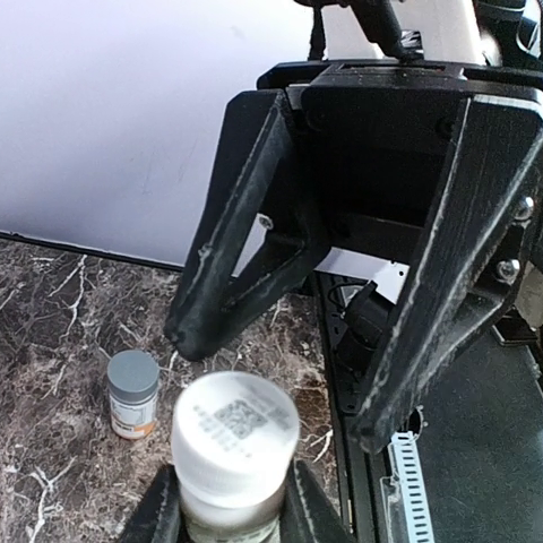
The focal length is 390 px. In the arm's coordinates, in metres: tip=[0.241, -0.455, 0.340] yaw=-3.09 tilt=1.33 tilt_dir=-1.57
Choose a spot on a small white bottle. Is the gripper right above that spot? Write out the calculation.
Small white bottle: at (234, 434)
Going straight down, the gripper lands at: (233, 479)
Error right in the image ≈ -0.006 m
Error up in the image ≈ -0.004 m
Image right, in the arm's axes = (cos(yaw), sin(yaw)) = (cos(-3.09), sin(-3.09)) = (-0.999, -0.052)
Image up, in the arm's axes = (-sin(yaw), cos(yaw)) = (0.052, -0.999)
Move = error right × image right + error up × image up = -0.006 × (-0.999, -0.052) + (-0.004) × (0.052, -0.999) = (0.006, 0.004) m
Target = tip + move = (0.241, -0.455) + (0.006, 0.004) = (0.247, -0.451) m
Length of the move = √(0.006² + 0.004²) = 0.007 m
Lined up (within 0.02 m)? 0.007 < 0.02, so yes
